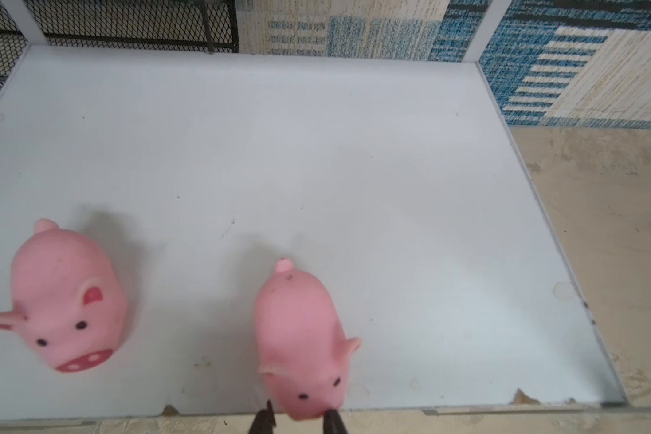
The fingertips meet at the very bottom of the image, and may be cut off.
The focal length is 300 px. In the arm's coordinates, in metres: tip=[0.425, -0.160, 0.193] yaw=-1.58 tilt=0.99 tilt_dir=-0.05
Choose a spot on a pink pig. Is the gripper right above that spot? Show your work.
Pink pig: pixel (69, 304)
Spot straight below the gripper: (297, 429)
Offset right in the picture ≈ -0.072 m
Offset up in the picture ≈ 0.033 m
Picture right, in the arm's axes = (cos(yaw), sin(yaw)) = (cos(-1.58), sin(-1.58)) = (-0.009, -1.000)
Picture up, in the arm's axes = (-sin(yaw), cos(yaw)) = (1.000, -0.009)
Move = offset right × picture right + offset up × picture up = -0.072 × (-0.009, -1.000) + 0.033 × (1.000, -0.009) = (0.034, 0.072) m
New position = tip + move = (0.425, -0.160) + (0.034, 0.072) = (0.459, -0.088) m
Distance to move = √(0.034² + 0.072²) = 0.080 m
Lined up (within 0.02 m)? 0.080 ≥ 0.02, so no
